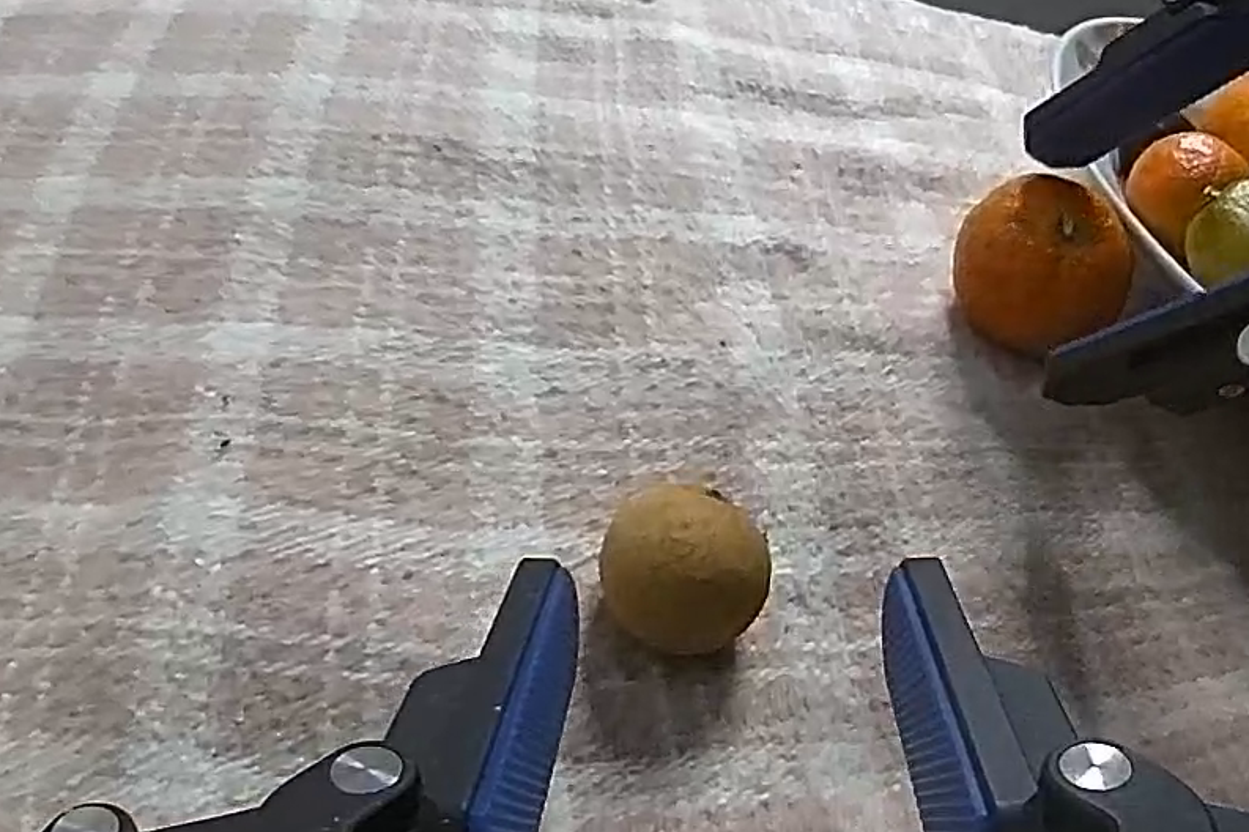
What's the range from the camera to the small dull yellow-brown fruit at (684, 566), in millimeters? Estimated at 132 mm.
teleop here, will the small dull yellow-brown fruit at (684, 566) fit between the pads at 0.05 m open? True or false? True.
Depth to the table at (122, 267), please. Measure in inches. Somewhere near 6 in.
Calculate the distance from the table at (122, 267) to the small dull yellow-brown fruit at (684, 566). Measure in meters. That's roughly 0.12 m.
